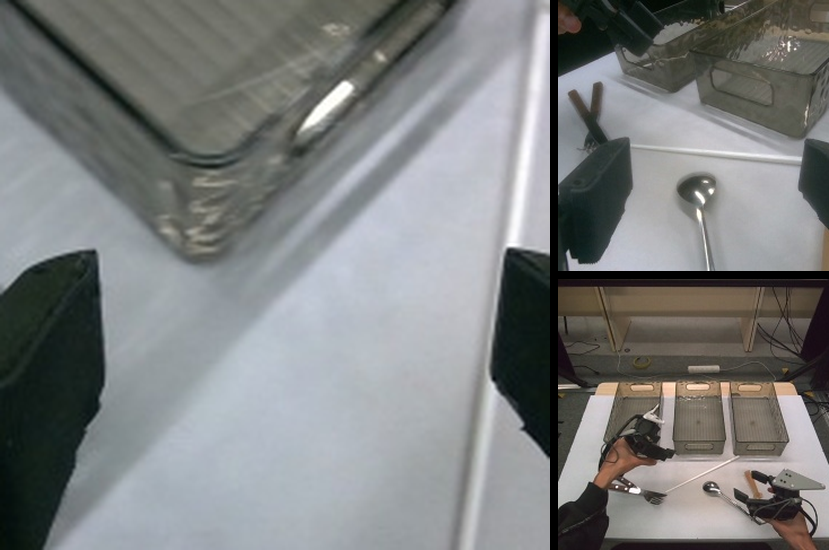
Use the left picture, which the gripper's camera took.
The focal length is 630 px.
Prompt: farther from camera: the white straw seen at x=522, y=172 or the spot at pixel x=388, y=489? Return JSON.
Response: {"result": "white straw seen at x=522, y=172"}

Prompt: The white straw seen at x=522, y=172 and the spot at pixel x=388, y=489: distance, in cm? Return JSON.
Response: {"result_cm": 12.3}

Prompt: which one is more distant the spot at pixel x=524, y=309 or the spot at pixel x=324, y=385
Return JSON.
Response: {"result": "spot at pixel x=324, y=385"}

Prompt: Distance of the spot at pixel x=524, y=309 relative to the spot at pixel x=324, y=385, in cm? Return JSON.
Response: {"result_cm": 11.6}

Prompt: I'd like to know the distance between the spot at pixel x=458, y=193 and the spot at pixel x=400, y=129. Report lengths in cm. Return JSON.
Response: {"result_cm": 3.2}

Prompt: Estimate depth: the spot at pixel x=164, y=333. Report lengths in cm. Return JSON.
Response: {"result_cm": 20.1}

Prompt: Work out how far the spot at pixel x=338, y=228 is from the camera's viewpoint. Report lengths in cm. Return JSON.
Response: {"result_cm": 21.9}

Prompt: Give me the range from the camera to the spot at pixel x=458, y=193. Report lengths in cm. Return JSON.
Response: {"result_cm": 22.8}

